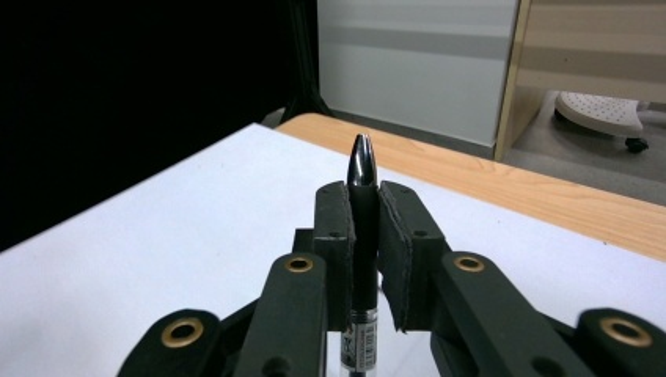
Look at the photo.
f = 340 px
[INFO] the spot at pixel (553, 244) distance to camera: 24.7 centimeters
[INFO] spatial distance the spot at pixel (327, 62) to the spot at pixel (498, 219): 151.9 centimeters
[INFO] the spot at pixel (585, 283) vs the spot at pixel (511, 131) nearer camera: The spot at pixel (585, 283)
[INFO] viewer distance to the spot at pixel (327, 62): 164.5 centimeters
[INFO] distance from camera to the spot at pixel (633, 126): 131.9 centimeters
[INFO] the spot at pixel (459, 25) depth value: 119.7 centimeters
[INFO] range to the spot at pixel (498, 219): 27.3 centimeters
